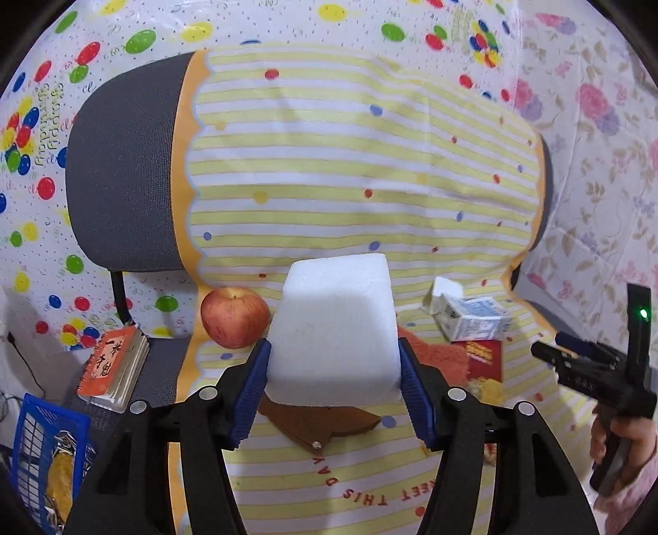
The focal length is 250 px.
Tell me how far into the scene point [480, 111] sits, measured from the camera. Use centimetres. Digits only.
27.2
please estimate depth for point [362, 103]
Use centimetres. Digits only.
21.9
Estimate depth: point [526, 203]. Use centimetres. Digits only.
33.5
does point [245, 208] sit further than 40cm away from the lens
No
